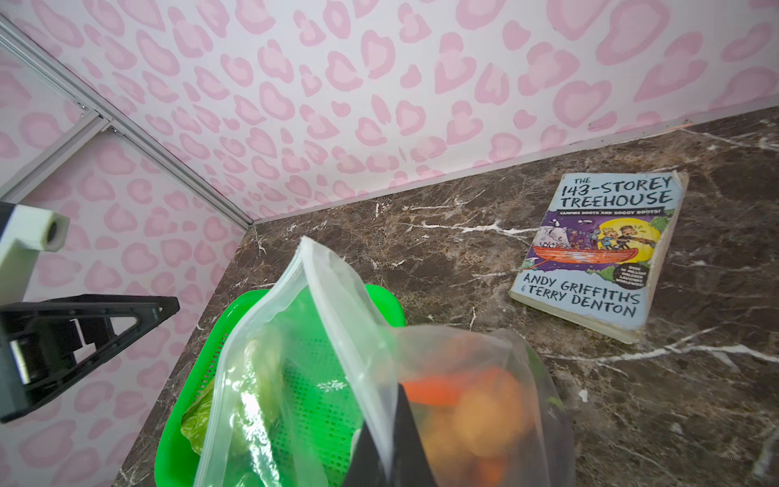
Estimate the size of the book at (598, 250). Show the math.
True size ≈ 20.1 cm
Endpoints: (572, 321), (629, 173)
Apparent size = sqrt((629 - 572)^2 + (321 - 173)^2) = 159 px
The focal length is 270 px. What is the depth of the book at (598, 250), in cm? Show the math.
Depth = focal length * true size / apparent size = 270 * 20.1 / 159 = 34.1 cm
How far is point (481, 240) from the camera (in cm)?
43.6
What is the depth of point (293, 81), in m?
0.497
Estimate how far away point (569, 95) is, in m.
0.419
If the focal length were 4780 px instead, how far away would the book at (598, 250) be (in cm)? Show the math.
Depth = focal length * true size / apparent size = 4780 * 20.1 / 159 = 604.3 cm
